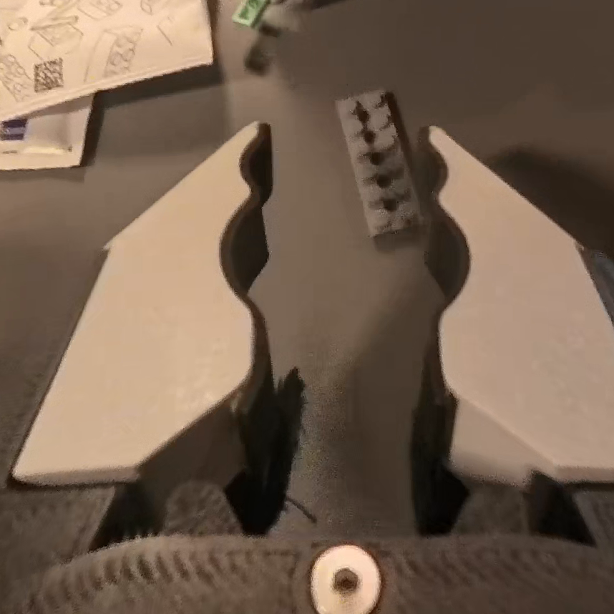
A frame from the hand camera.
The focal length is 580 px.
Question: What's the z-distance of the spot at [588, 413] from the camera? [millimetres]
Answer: Approximately 70 millimeters.

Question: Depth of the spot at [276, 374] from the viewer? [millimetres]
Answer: Approximately 166 millimeters.

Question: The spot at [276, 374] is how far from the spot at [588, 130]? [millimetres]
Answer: Approximately 118 millimeters.

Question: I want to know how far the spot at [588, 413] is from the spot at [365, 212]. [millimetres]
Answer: Approximately 109 millimeters.

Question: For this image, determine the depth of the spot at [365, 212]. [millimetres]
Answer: Approximately 170 millimeters.

